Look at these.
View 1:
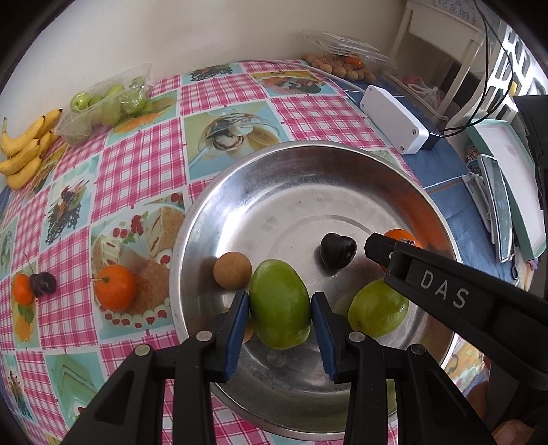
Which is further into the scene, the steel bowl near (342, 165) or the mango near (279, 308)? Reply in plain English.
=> The steel bowl, it's more distant.
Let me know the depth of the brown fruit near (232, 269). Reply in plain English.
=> Estimated at 5.3 in.
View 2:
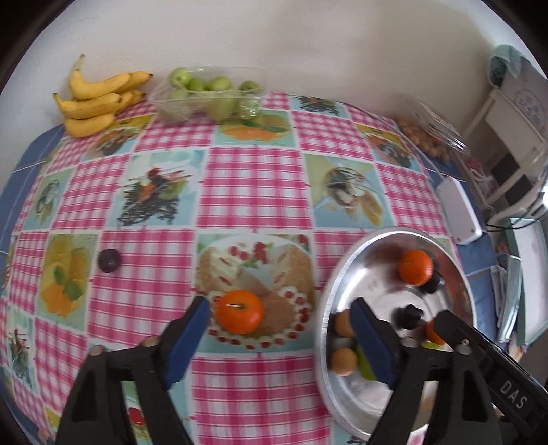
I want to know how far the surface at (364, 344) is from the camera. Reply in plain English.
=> The surface at (364, 344) sits about 3.4 in away.
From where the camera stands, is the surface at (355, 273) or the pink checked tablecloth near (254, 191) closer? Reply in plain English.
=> Looks like the surface at (355, 273).
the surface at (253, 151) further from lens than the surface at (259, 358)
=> Yes.
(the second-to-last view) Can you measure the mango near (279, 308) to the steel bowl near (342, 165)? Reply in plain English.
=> roughly 5.6 in
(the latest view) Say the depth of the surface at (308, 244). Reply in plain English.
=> 8.4 in, roughly.
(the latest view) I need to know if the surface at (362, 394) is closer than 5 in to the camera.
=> No.
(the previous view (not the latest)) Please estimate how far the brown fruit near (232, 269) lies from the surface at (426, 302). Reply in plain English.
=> 4.5 in or so.
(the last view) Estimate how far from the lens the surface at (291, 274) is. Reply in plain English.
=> Around 7.8 in.
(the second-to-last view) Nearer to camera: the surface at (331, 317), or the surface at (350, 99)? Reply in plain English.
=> Pretty sure it's the surface at (331, 317).
